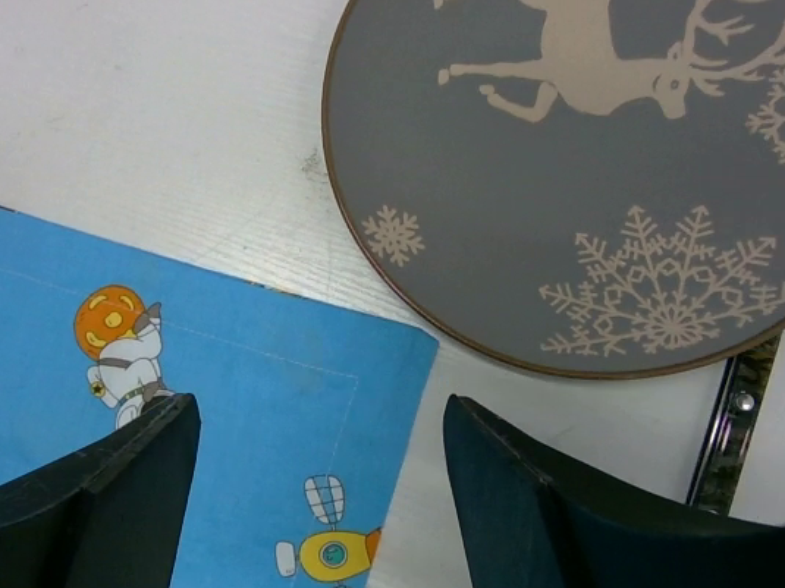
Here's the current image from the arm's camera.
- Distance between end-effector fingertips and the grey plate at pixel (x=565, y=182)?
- 0.151 meters.
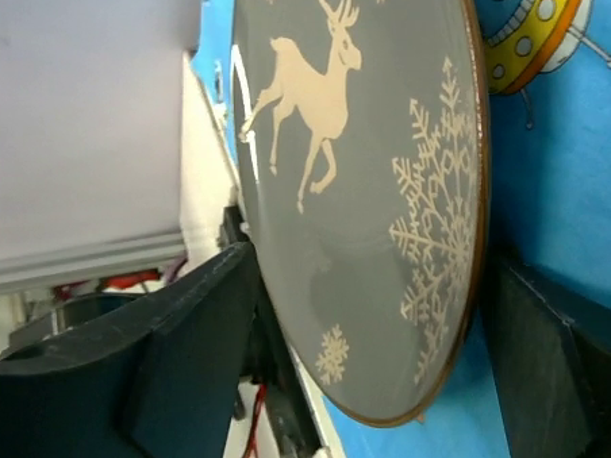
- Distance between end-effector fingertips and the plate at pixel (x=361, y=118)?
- 0.062 meters.
